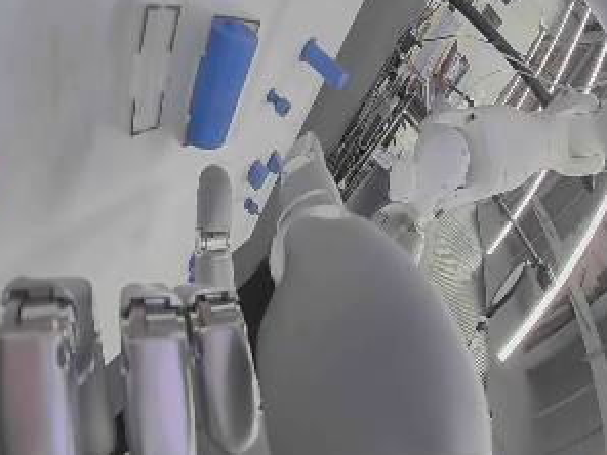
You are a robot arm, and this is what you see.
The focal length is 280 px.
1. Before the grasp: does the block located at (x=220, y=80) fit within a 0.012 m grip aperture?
no
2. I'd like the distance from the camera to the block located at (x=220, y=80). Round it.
5 in
